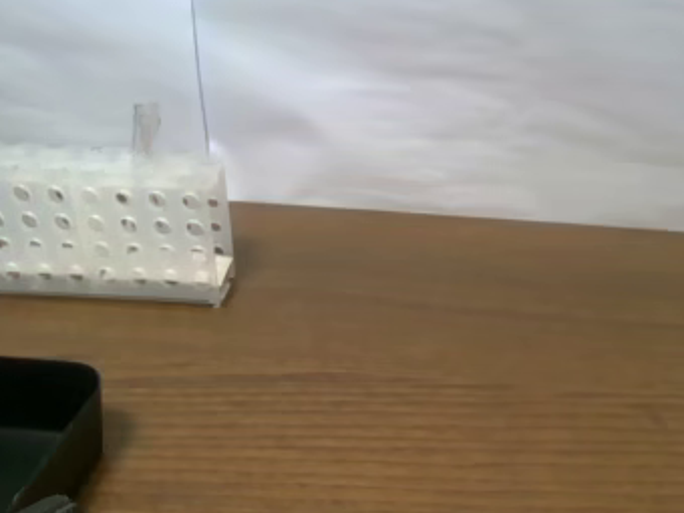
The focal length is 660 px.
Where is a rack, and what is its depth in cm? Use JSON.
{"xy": [89, 228], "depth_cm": 44.7}
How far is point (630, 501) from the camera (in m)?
0.338
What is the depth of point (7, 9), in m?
0.547
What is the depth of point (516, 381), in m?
0.419
